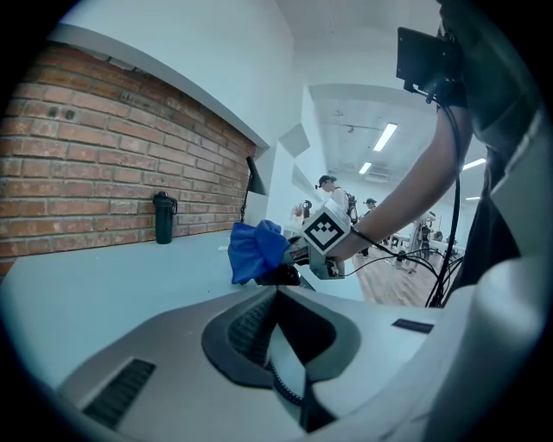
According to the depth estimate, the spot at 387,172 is 14.6 ft from the camera.
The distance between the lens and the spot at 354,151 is 13.5 ft.
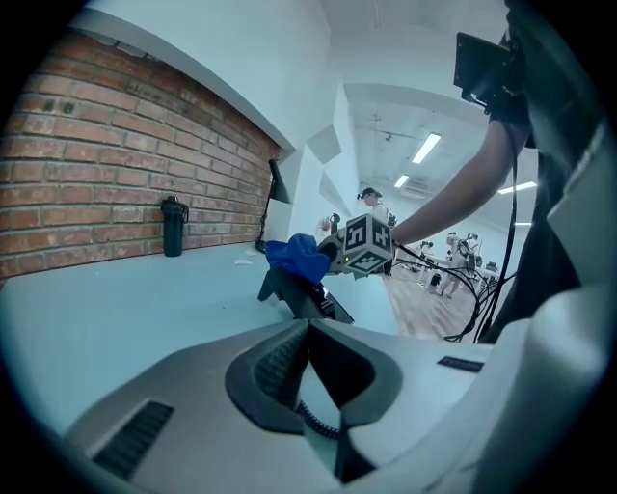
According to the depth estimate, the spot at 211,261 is 1.6 ft from the camera.
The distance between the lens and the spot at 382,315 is 1.3 ft.
